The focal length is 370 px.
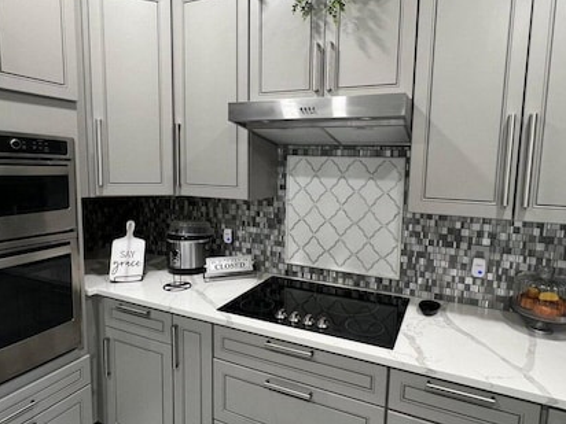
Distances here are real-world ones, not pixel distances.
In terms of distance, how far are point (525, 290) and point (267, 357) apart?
1.09 meters

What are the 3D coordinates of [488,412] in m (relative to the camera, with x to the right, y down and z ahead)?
(0.64, 0.62, 1.11)

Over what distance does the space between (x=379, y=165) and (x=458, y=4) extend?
0.74m

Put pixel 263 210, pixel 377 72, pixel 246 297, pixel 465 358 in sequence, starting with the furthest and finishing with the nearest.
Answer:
pixel 263 210, pixel 246 297, pixel 377 72, pixel 465 358

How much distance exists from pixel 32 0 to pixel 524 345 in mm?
2350

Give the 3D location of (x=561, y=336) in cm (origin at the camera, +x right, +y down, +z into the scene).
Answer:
(107, 48, 136)

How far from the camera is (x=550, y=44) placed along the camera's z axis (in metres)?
1.18

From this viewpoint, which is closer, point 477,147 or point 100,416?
point 477,147

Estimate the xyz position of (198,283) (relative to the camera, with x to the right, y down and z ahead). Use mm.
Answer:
(-436, 371, 1962)

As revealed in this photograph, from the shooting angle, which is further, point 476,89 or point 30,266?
point 30,266

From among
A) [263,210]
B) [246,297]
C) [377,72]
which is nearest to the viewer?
[377,72]

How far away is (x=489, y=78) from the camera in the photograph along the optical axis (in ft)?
4.19

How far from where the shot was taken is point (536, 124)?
4.02 ft

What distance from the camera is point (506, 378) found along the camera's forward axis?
110cm

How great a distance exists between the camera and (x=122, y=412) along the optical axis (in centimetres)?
192

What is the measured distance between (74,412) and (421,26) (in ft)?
7.54

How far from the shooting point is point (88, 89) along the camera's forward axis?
1.81m

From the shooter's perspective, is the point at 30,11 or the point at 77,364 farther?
the point at 77,364

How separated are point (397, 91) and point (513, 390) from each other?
1.09 m

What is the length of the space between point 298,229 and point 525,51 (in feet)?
4.24

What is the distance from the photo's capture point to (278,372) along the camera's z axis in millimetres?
1462

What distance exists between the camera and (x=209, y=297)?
1.77 meters

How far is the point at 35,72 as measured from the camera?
157cm
